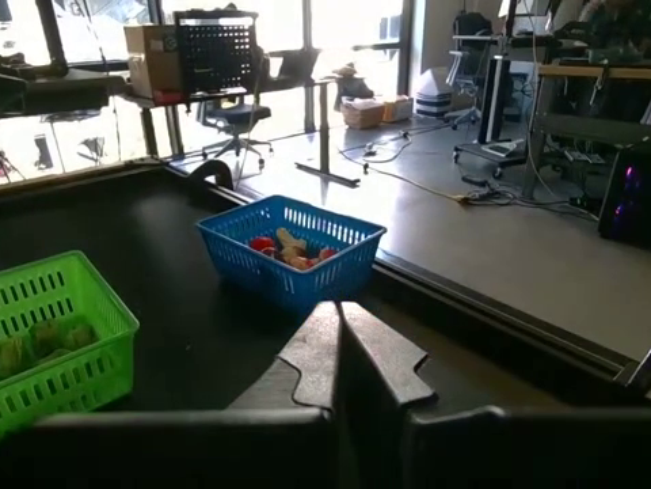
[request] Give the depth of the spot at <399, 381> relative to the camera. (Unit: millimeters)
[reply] 67
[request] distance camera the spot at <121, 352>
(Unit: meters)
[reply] 0.275
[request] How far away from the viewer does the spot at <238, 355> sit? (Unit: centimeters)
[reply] 34.2
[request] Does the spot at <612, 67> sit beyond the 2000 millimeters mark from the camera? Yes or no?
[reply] Yes
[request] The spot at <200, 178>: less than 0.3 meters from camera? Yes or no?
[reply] No
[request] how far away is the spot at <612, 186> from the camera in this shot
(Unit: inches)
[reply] 99.3
